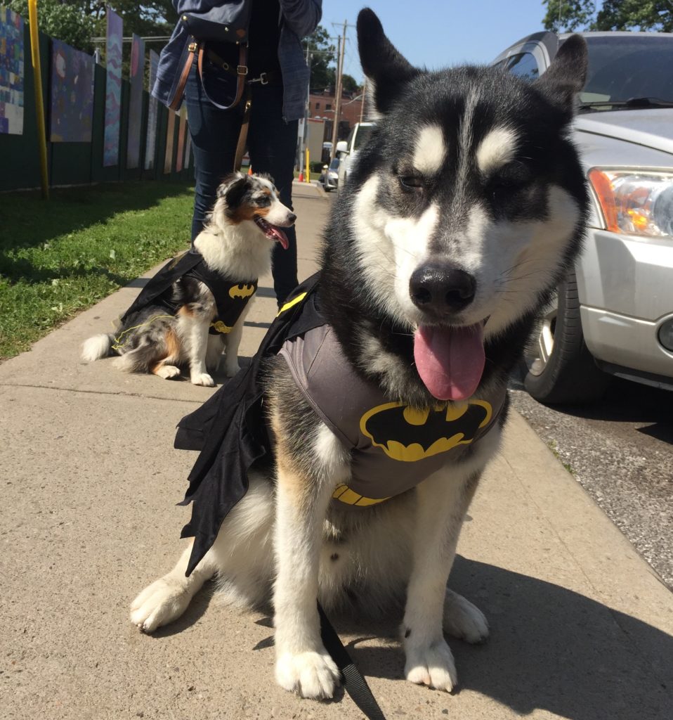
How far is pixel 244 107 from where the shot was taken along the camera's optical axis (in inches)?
180

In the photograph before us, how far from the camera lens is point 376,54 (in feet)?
6.66

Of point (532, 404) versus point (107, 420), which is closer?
point (107, 420)

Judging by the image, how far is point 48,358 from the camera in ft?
14.2

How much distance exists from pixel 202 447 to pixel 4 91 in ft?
35.3

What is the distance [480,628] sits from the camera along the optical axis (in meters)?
2.23

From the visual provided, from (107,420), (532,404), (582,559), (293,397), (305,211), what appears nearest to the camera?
(293,397)

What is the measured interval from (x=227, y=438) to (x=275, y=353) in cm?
33

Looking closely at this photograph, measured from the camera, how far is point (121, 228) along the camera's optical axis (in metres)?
10.1

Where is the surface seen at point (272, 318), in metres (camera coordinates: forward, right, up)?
(6.16, -0.59, 0.38)

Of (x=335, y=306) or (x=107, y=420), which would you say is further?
(x=107, y=420)

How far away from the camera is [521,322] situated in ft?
6.55

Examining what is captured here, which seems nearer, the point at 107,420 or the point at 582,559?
the point at 582,559

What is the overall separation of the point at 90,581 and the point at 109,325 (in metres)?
3.28

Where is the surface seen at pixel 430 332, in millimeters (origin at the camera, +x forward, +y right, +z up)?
(1813, 255, 75)

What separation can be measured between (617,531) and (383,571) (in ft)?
4.19

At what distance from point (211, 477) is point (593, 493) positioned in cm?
208

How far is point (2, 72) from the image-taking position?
418 inches

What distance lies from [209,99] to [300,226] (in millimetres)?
8238

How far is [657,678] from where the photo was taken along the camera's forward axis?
2102 millimetres

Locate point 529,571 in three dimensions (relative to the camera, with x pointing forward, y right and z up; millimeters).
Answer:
(2645, 763, -838)

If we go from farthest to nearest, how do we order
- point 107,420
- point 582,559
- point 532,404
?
point 532,404 → point 107,420 → point 582,559

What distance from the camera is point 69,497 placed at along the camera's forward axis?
108 inches
